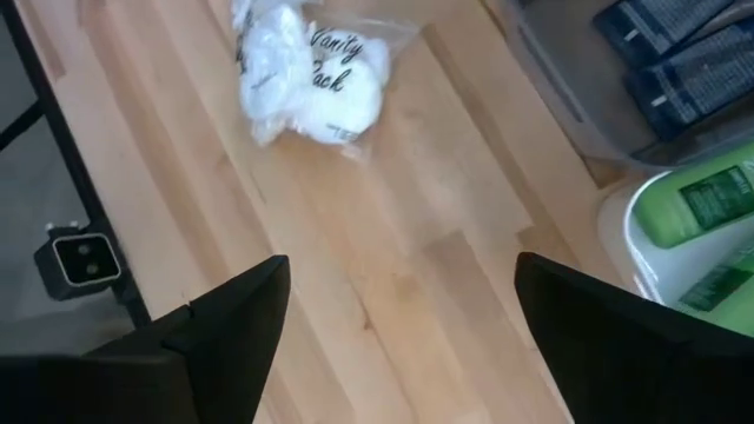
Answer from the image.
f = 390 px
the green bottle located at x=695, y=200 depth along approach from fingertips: 9.1cm.
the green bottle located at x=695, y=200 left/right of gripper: Right.
